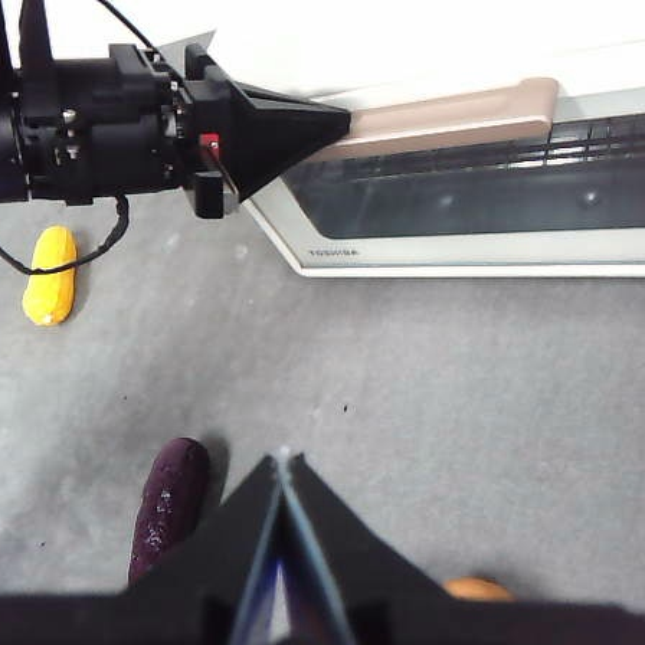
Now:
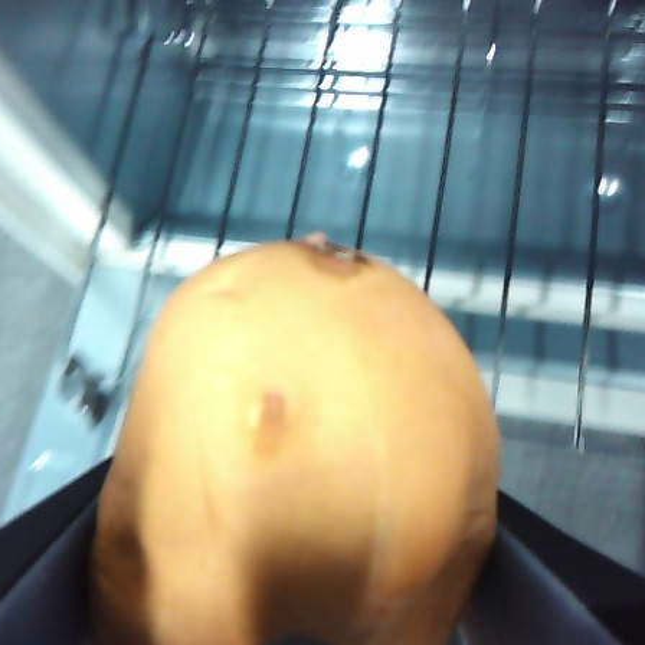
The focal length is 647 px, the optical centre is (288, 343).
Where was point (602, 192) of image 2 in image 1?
[587, 196]
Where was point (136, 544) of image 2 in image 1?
moved
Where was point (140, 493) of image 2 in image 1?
moved
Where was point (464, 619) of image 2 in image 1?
on the gripper
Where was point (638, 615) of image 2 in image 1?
on the gripper
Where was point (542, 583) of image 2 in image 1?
on the gripper
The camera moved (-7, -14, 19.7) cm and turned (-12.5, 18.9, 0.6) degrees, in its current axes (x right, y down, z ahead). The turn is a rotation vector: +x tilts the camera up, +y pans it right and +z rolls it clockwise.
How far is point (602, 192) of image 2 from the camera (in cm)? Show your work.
Same point in image 1: (587, 196)
Lens distortion: small
Without the rotation = (587, 196) rotated by (12.5, -18.9, -0.6) degrees = (364, 56)
Parallax in x = 364 - 602 = -238 px
Pixels from centre = 364 - 288 = 76 px
Depth = (focal length * move right - pixels from centre * move ahead) / parallax = (647 * (-7) - 76 * 19.7) / (-238) = (-4529 - 1497.2) / (-238) = -6026.2 / (-238) = 25.3 cm
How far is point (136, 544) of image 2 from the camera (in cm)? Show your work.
Same point in image 1: it moved, so can't triangulate
Depth by eye ~ 8.3 cm
